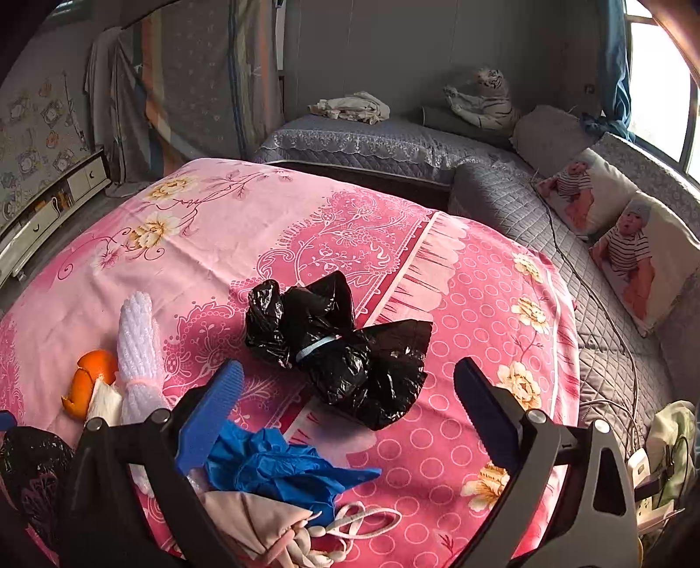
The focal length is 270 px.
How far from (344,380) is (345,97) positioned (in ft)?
5.89

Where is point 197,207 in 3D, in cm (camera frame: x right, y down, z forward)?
(-21.9, -11.1, 33.4)

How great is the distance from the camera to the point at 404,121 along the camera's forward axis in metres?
1.59

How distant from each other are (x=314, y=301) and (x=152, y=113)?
242.6cm

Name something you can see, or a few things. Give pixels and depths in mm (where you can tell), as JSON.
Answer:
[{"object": "tied black bag", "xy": [337, 344], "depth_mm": 168}, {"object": "low cabinet", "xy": [52, 205]}, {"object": "cable", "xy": [600, 305]}, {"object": "grey quilted sofa", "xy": [546, 227], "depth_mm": 683}, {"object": "power strip", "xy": [643, 472]}]

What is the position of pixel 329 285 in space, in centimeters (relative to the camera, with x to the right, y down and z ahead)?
(-1.4, 0.1, 18.6)

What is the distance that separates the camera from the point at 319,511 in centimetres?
10.4

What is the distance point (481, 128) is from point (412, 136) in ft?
2.21

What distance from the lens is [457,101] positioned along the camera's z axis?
144.6 cm

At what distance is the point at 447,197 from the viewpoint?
3.903 feet

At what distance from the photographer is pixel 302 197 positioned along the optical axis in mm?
346

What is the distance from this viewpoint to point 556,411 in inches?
6.35

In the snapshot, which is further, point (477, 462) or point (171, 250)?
point (171, 250)

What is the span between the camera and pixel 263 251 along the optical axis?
0.27 meters

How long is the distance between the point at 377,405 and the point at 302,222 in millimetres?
226

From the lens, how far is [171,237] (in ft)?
0.93

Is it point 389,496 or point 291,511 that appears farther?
point 389,496
